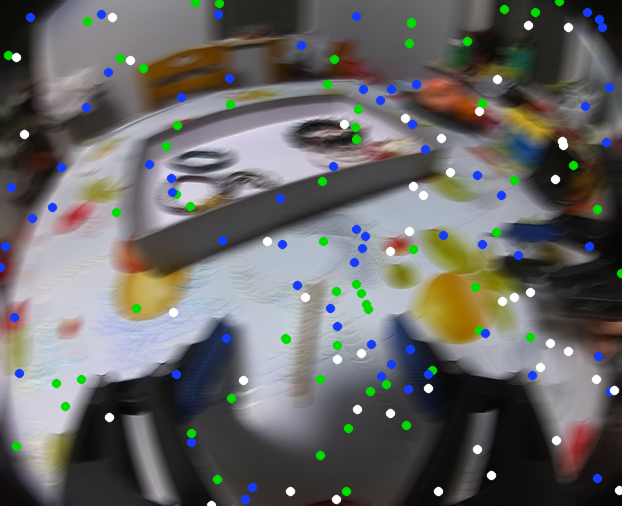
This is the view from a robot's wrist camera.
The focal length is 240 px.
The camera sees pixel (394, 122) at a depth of 25.6 cm.
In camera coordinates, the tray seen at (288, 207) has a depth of 15.6 cm.
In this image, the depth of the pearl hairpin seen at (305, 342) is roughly 11.8 cm.
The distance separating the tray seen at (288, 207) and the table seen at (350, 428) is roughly 13.6 cm.
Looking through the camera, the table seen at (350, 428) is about 9.2 cm away.
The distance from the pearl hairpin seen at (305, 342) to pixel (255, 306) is 3.5 cm.
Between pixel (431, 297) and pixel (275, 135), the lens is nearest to pixel (431, 297).
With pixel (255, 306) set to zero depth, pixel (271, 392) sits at -2.9 cm.
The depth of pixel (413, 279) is 14.6 cm.
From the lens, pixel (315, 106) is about 29.8 cm away.
